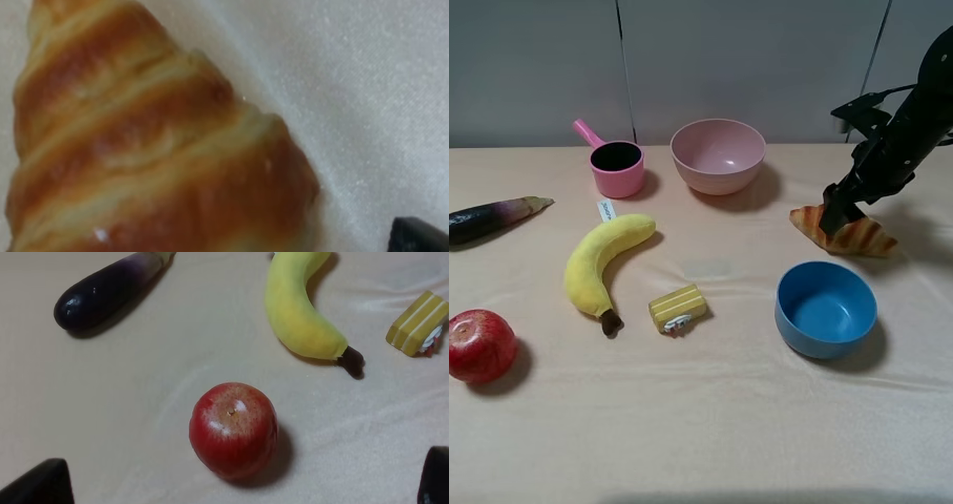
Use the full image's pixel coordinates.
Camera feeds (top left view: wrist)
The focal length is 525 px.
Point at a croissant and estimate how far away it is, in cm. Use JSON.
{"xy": [154, 178], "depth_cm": 11.0}
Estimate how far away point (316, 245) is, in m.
0.159
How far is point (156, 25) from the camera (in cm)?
13.2
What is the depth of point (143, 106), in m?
0.115
